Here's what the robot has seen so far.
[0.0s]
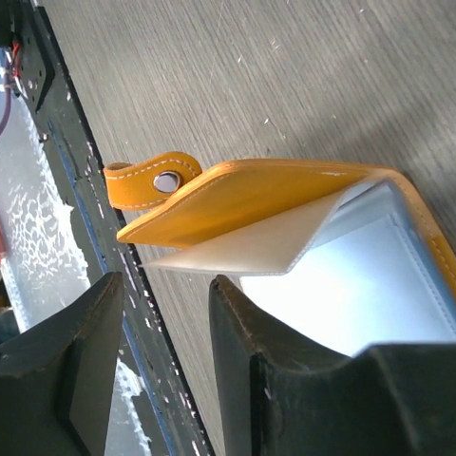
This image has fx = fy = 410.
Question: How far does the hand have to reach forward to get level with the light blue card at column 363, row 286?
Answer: 1.0 cm

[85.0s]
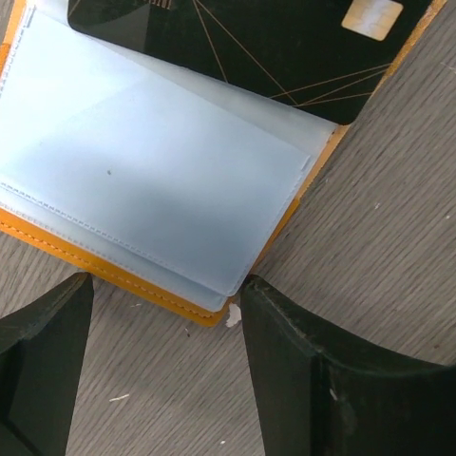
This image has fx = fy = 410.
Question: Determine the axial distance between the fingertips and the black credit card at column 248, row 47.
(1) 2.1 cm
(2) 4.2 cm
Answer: 1

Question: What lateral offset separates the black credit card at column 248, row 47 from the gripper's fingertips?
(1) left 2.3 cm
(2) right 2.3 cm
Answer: 2

